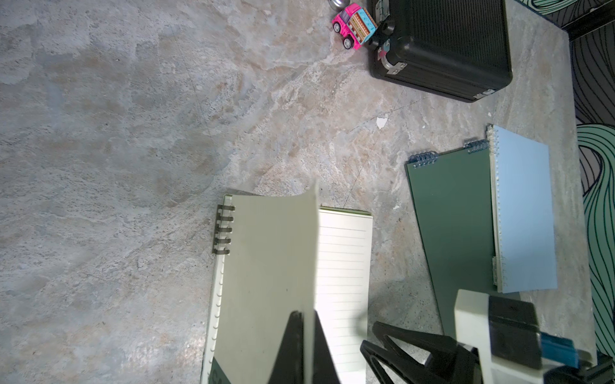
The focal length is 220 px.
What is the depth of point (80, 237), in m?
0.18
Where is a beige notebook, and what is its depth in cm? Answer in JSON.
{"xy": [323, 276], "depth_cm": 25.4}
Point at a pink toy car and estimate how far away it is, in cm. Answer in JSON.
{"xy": [353, 23], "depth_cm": 26.1}
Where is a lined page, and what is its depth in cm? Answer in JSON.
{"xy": [344, 232], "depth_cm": 26.6}
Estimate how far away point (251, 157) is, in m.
0.23
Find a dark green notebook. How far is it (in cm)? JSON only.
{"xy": [449, 180], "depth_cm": 33.4}
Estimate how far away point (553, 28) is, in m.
0.49
